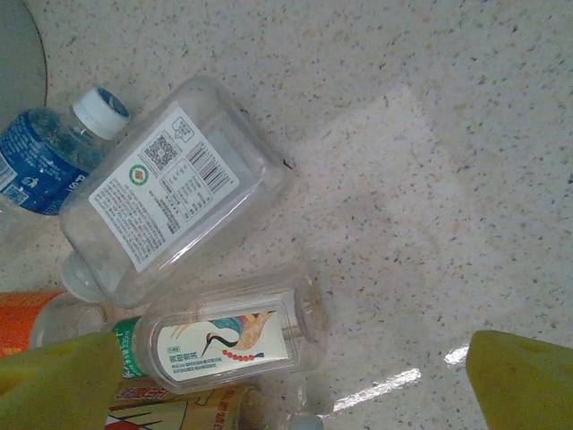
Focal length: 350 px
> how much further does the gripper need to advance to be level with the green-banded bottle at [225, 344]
About 72mm along the axis.
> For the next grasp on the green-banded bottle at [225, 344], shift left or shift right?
Left, judging by the image.
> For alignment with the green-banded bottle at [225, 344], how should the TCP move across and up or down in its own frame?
The gripper should go 36mm to the left and 73mm down.
